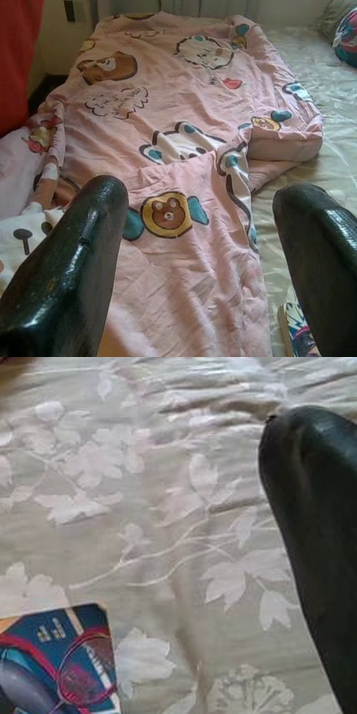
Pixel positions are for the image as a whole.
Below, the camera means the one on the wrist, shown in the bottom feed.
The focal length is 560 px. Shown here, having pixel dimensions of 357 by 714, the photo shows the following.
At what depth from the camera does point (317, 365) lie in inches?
22.31

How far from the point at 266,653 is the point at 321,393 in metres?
0.277

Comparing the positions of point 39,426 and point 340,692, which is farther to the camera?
point 39,426

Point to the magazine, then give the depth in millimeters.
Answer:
(31, 702), 353 millimeters

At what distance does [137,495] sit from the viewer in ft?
1.539

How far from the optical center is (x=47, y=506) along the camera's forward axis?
0.459 meters

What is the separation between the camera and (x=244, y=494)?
0.471 meters

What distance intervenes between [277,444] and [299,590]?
0.95 inches

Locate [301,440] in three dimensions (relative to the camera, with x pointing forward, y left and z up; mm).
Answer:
(84, -18, 14)

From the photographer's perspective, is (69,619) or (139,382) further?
(139,382)

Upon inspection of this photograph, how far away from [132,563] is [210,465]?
0.120 metres

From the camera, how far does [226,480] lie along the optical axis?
48.0 centimetres

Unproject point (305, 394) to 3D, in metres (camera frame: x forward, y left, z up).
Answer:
(0.542, -0.120, 0.135)

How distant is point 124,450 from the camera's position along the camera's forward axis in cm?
49.9

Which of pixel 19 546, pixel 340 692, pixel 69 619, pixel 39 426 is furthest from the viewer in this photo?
pixel 39 426

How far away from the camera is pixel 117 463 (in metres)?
0.489

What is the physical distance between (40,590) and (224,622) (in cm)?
13.9

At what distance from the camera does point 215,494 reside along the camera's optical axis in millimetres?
471
